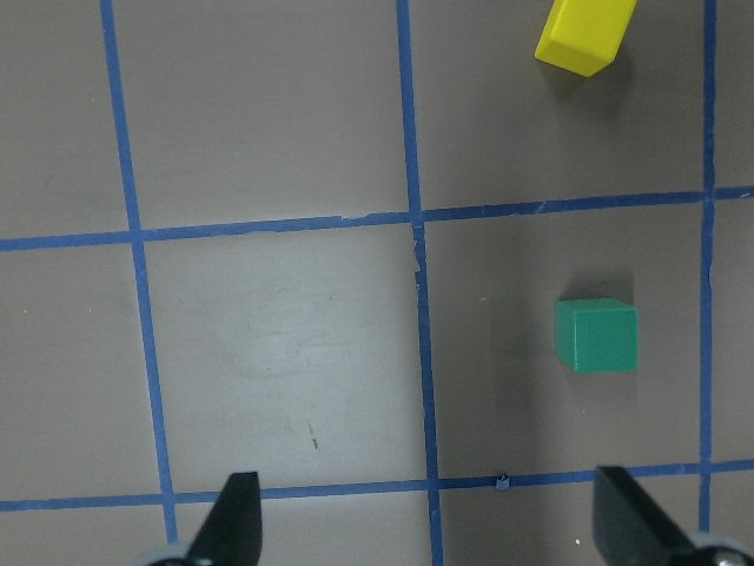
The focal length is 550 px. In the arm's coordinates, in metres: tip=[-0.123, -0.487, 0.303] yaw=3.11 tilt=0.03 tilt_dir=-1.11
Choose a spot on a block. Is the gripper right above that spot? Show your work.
Block: pixel (584, 30)
Going straight down, the gripper lands at: (403, 321)
Gap right in the image ≈ 0.132 m
Gap up in the image ≈ 0.216 m
Image right, in the arm's axes = (cos(yaw), sin(yaw)) = (cos(3.11), sin(3.11)) = (-1.000, 0.032)
Image up, in the arm's axes = (-sin(yaw), cos(yaw)) = (-0.032, -1.000)
Move = gap right × image right + gap up × image up = 0.132 × (-1.000, 0.032) + 0.216 × (-0.032, -1.000) = (-0.139, -0.212) m
New position = tip + move = (-0.123, -0.487) + (-0.139, -0.212) = (-0.262, -0.699) m
Distance to move = √((-0.139)² + (-0.212)²) = 0.254 m
Lined up (within 0.02 m)? 0.254 ≥ 0.02, so no
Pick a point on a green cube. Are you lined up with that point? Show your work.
Green cube: pixel (595, 329)
Going straight down, the gripper lands at: (403, 321)
Gap right in the image ≈ 0.145 m
Gap up in the image ≈ -0.001 m
Image right, in the arm's axes = (cos(yaw), sin(yaw)) = (cos(3.11), sin(3.11)) = (-1.000, 0.032)
Image up, in the arm's axes = (-sin(yaw), cos(yaw)) = (-0.032, -1.000)
Move = gap right × image right + gap up × image up = 0.145 × (-1.000, 0.032) + (-0.001) × (-0.032, -1.000) = (-0.145, 0.006) m
New position = tip + move = (-0.123, -0.487) + (-0.145, 0.006) = (-0.268, -0.481) m
Distance to move = √((-0.145)² + 0.006²) = 0.145 m
Lined up (within 0.02 m)? 0.145 ≥ 0.02, so no
